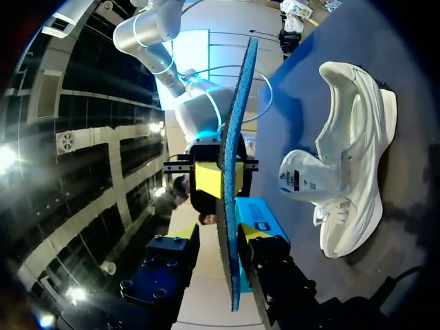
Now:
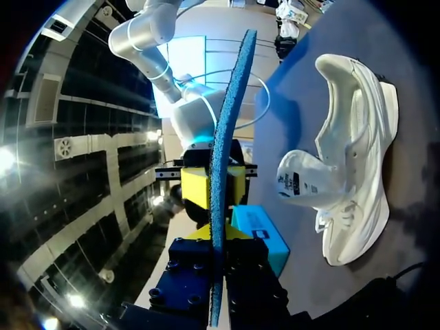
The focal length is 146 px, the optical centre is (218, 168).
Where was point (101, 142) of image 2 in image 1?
[103, 135]
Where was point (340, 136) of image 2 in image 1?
[339, 138]
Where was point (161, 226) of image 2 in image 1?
[163, 217]
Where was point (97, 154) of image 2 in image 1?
[99, 146]
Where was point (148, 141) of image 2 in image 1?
[150, 133]
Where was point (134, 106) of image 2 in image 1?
[136, 98]
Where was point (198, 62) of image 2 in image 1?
[201, 56]
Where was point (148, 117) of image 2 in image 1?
[150, 109]
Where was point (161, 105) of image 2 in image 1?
[164, 98]
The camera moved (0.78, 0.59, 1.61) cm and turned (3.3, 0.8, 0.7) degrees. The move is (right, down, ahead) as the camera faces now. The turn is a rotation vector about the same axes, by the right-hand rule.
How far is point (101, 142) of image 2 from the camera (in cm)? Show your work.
Same point in image 1: (103, 135)
Lens distortion: too large to triangulate
Depth ≈ 313.8 cm
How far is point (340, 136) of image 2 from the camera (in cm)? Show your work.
Same point in image 1: (339, 138)
Lens distortion: too large to triangulate
Depth ≈ 14.1 cm
